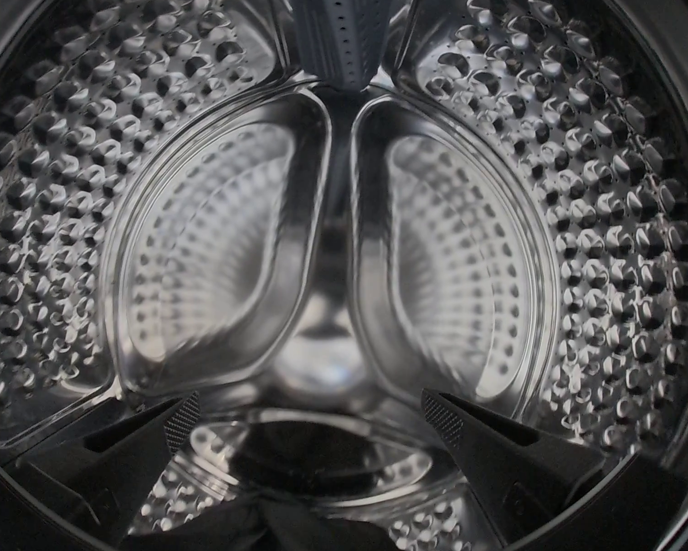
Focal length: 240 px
> Depth of pixel (297, 80) from the viewer? Roughly is fine.
16cm
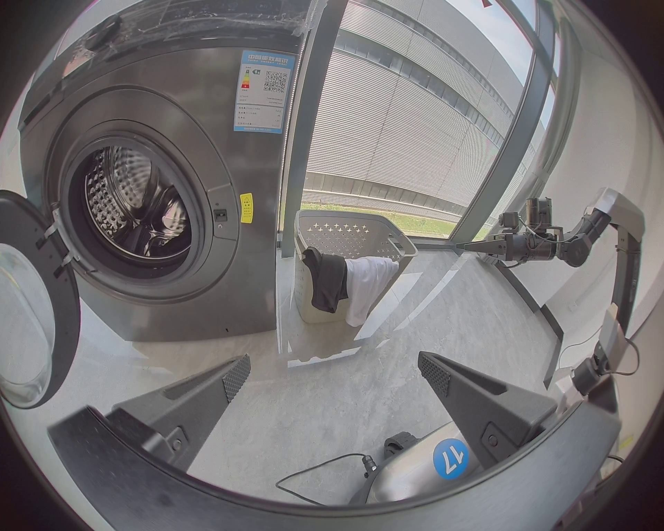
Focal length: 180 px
> Depth of pixel (184, 355) from the viewer? Roughly is fine.
46cm
